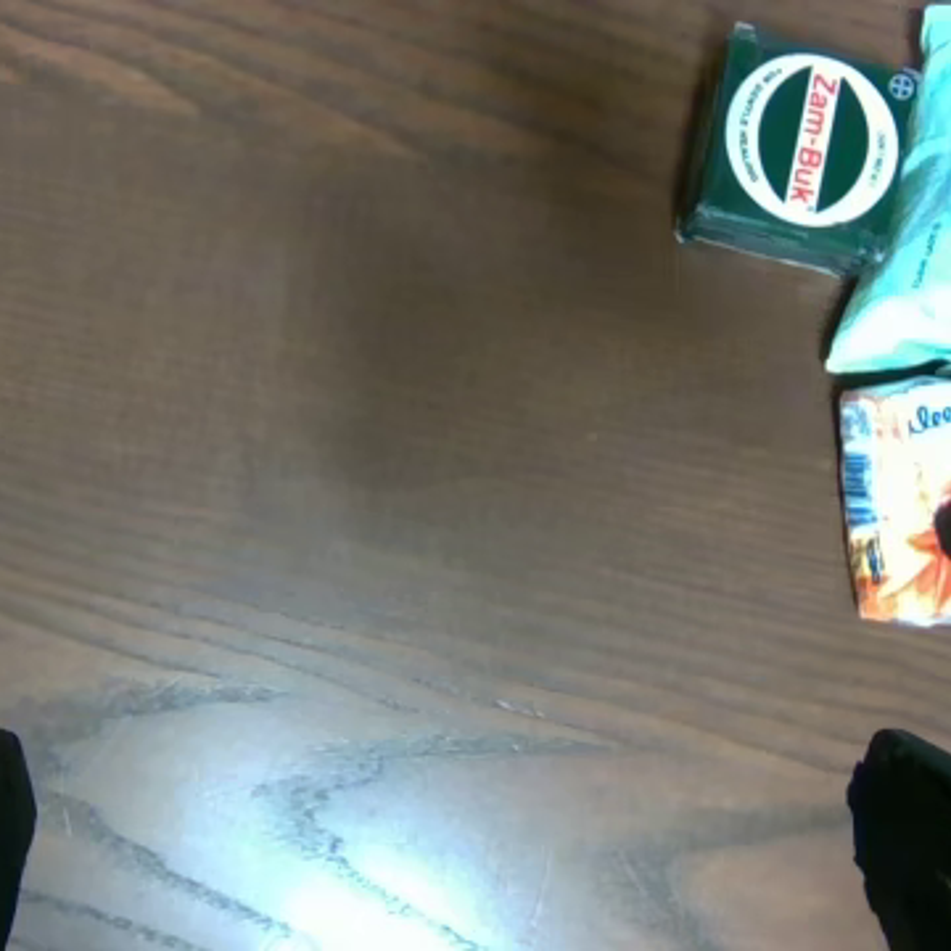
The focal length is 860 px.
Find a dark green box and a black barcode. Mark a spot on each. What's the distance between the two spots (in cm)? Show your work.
Dark green box: pixel (801, 136), depth: about 26.7 cm
Black barcode: pixel (859, 466), depth: about 27.3 cm
Difference across the image: about 10.5 cm
Depth difference = 27.3 - 26.7 = 0.6 cm
Straight-line distance = sqrt(difference across the image^2 + depth difference^2) = sqrt(10.5^2 + 0.6^2) = 10.5 cm
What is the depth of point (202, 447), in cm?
28.1
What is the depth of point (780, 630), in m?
0.282
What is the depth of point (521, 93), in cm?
29.2
